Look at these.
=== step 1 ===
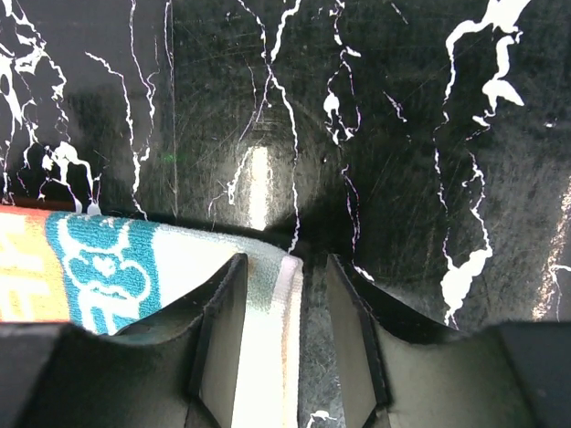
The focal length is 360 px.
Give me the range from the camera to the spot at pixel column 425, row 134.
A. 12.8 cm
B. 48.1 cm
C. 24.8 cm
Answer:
A. 12.8 cm
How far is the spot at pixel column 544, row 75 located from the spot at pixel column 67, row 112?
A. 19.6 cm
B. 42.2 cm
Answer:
A. 19.6 cm
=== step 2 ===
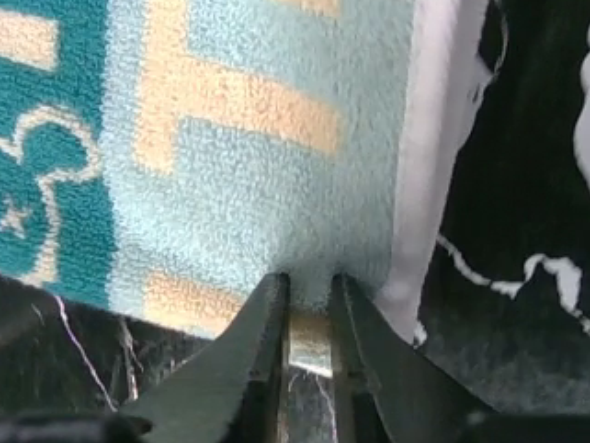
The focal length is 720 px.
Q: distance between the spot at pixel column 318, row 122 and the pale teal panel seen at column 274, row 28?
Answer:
1.9 cm
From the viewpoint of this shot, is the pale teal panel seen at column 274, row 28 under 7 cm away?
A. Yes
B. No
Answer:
B. No
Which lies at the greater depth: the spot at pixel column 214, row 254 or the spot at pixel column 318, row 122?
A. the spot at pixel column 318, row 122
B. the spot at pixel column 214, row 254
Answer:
B. the spot at pixel column 214, row 254
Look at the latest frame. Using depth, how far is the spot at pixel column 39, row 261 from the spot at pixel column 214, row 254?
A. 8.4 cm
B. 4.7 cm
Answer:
B. 4.7 cm
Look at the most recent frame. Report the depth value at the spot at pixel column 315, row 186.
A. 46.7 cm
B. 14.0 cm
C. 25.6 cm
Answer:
B. 14.0 cm
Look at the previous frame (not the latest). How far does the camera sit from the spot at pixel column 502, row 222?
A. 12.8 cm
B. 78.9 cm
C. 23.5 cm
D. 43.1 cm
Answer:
A. 12.8 cm
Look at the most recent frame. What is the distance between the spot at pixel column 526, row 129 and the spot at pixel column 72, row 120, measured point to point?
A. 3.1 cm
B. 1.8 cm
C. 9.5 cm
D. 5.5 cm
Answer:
C. 9.5 cm
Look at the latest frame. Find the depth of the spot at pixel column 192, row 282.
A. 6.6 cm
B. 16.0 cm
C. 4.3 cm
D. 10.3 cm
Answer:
B. 16.0 cm
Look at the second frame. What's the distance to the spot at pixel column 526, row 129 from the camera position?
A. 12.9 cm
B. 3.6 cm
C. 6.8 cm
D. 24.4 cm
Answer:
A. 12.9 cm
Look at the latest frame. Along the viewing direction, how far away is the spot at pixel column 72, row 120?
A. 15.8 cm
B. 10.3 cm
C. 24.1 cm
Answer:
A. 15.8 cm
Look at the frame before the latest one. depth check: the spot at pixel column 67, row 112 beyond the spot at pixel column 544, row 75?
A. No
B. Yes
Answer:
B. Yes
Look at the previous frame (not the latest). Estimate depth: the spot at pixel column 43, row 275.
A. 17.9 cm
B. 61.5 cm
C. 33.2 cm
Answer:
A. 17.9 cm
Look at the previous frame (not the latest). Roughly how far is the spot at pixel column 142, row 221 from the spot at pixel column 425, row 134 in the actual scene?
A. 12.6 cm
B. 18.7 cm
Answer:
A. 12.6 cm
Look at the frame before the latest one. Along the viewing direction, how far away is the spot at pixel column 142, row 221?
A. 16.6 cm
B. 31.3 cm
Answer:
A. 16.6 cm
